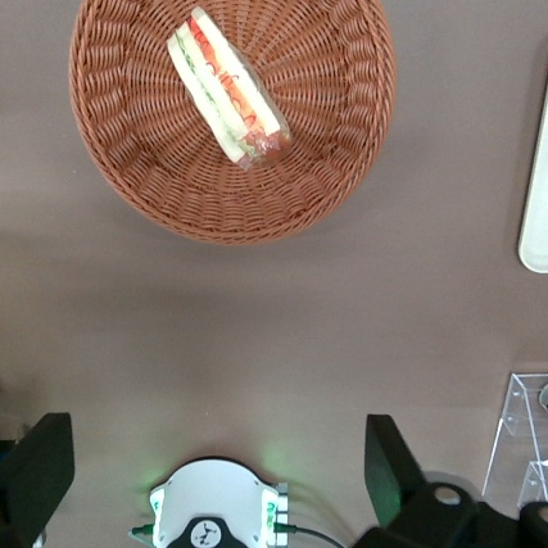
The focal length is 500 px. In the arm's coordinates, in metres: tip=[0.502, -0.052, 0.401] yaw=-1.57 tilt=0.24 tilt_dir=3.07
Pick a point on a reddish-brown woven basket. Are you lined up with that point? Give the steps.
Reddish-brown woven basket: at (298, 8)
Spot straight below the gripper: (251, 167)
Offset right in the picture ~ 0.045 m
Offset up in the picture ~ 0.148 m
Picture right, in the arm's axes = (cos(yaw), sin(yaw)) = (cos(-1.57), sin(-1.57)) = (0.001, -1.000)
Picture up, in the arm's axes = (-sin(yaw), cos(yaw)) = (1.000, 0.001)
Move = offset right * picture right + offset up * picture up = 0.045 * (0.001, -1.000) + 0.148 * (1.000, 0.001) = (0.148, -0.045) m
Goal = tip + move = (0.502, -0.052) + (0.148, -0.045) = (0.650, -0.097) m
Length of the move = sqrt(0.148**2 + (-0.045)**2) = 0.155 m
Lined up (within 0.02 m)? 0.155 >= 0.02, so no
